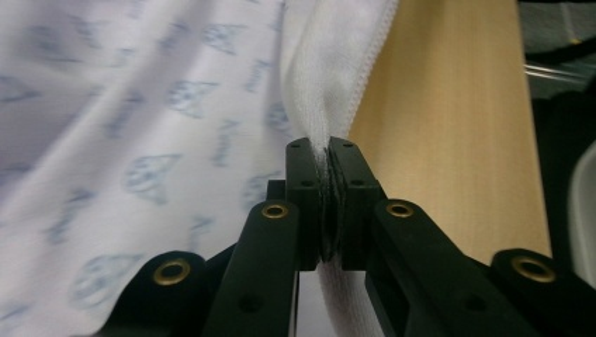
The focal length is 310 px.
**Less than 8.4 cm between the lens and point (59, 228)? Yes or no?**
No

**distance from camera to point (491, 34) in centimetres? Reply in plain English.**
The camera is 20.2 cm from point (491, 34).

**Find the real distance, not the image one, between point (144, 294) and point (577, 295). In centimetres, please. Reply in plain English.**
Roughly 7.8 cm.

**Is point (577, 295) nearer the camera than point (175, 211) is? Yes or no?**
Yes

